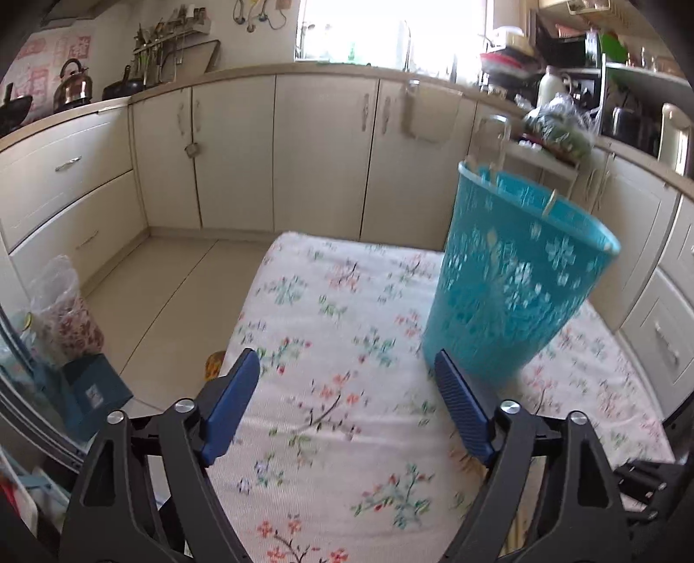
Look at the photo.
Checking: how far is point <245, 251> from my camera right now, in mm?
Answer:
1108mm or so.
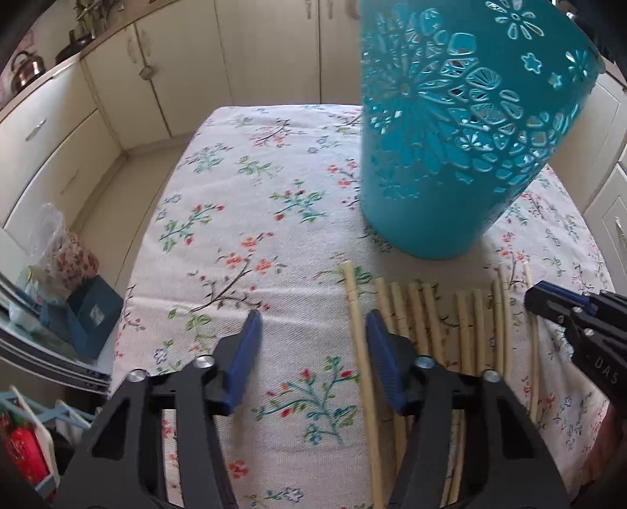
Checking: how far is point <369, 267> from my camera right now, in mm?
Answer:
143mm or so.
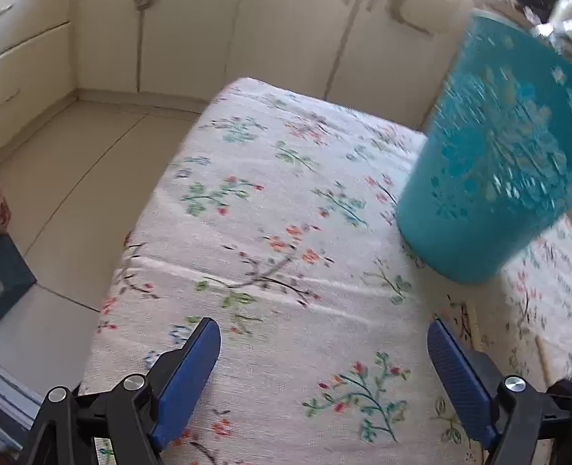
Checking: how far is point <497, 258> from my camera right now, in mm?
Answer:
158mm or so.
